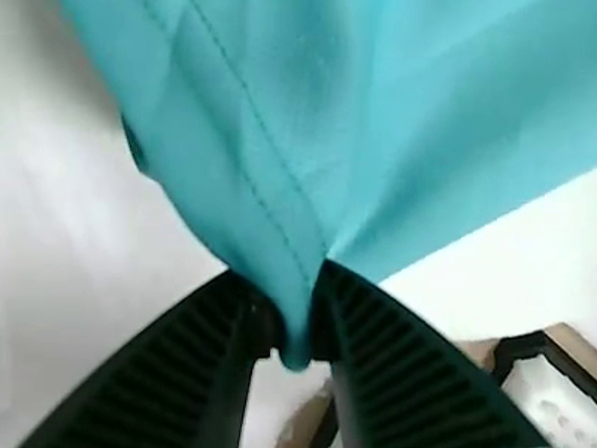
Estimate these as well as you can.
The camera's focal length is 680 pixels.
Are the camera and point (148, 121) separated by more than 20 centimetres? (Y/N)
N.
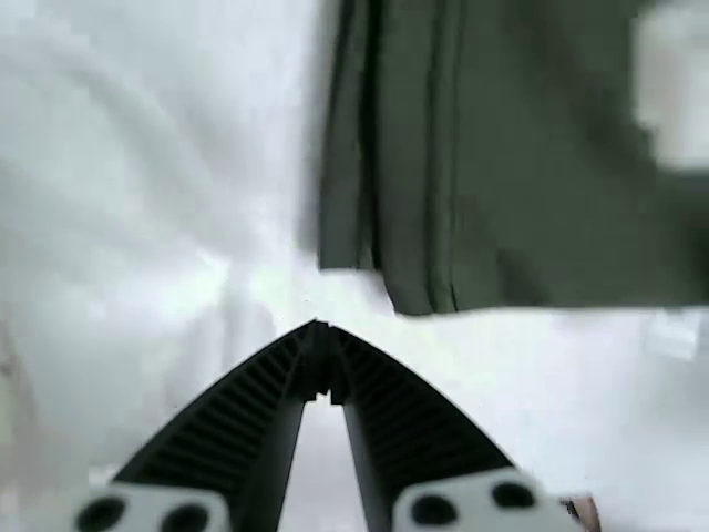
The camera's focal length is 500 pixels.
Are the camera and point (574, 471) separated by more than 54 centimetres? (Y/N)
N.
